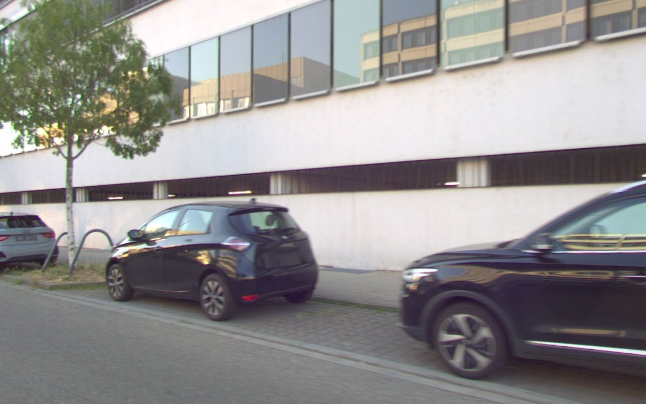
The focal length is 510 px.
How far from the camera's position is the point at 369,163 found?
36.8 feet

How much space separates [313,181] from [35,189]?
15.0 metres

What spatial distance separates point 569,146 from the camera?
8.50m

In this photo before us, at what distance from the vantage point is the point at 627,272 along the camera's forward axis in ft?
11.3

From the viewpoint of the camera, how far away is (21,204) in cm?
2415

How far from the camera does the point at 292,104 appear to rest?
12790 millimetres

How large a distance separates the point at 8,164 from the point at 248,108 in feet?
55.5

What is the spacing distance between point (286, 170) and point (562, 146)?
21.6ft

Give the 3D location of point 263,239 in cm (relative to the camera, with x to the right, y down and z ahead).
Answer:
(-77, 48, 667)

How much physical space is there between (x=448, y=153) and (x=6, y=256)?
1033 cm

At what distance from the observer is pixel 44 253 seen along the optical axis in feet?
41.9

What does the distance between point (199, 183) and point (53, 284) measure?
7.47 m

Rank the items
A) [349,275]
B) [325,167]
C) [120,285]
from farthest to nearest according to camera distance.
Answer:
[325,167]
[349,275]
[120,285]

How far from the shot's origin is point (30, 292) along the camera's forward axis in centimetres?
970

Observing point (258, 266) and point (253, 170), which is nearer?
point (258, 266)

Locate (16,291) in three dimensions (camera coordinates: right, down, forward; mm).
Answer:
(-5909, 1670, 10032)

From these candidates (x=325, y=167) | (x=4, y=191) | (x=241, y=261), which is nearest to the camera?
(x=241, y=261)

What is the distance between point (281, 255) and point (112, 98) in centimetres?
615

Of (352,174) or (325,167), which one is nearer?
(325,167)

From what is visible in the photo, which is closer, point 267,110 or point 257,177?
point 267,110

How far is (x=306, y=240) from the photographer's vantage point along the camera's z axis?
7118mm

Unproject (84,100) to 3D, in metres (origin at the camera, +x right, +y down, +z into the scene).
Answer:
(-5.03, -2.09, 10.95)

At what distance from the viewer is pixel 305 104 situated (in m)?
12.5
